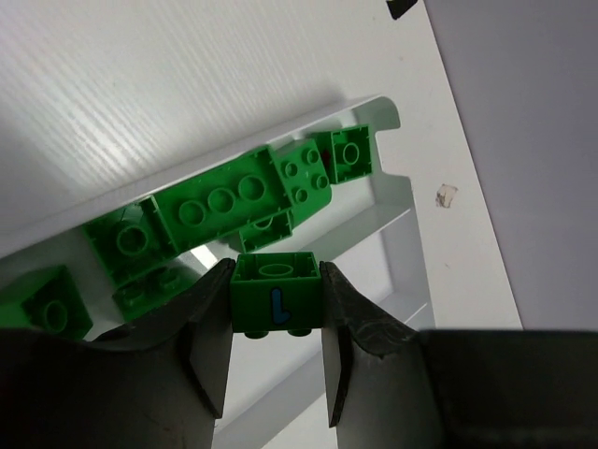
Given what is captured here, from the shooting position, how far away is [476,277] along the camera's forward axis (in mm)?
390

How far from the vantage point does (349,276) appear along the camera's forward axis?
0.892 feet

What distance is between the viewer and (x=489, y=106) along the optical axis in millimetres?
302

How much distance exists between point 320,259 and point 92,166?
0.134 m

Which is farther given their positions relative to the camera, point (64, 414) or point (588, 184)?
point (588, 184)

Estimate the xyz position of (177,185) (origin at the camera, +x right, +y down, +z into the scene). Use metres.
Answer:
(-0.051, -0.019, 0.165)

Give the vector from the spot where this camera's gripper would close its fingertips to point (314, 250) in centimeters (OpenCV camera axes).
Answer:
(2.0, -0.2, 8.7)

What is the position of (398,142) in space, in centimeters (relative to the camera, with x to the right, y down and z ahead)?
(8.2, -6.6, 28.3)

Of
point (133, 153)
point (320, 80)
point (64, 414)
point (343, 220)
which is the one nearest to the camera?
point (64, 414)

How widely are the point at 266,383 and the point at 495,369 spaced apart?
0.765 ft

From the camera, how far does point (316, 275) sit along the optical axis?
0.132 meters

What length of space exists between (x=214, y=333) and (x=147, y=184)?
8.6cm

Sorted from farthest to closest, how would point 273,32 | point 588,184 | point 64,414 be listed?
point 588,184, point 273,32, point 64,414

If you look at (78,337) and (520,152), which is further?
(520,152)

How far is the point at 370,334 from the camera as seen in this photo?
75 mm

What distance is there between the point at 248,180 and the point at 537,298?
416 mm

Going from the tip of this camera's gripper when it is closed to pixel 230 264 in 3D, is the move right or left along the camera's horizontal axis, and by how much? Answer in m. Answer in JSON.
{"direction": "left", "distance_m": 0.018}

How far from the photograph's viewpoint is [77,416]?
0.047 metres

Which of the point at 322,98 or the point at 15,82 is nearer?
the point at 15,82

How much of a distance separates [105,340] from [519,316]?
530 millimetres

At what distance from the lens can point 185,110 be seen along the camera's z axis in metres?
0.186

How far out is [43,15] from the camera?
147 millimetres

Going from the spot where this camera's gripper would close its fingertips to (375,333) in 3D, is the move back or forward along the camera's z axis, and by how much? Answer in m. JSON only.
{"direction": "back", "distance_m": 0.074}

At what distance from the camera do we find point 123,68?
0.167 metres

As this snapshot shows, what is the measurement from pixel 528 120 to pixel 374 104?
0.491ft

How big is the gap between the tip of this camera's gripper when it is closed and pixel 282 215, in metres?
0.057

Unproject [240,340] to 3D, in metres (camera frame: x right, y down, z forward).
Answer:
(-0.032, 0.069, 0.225)
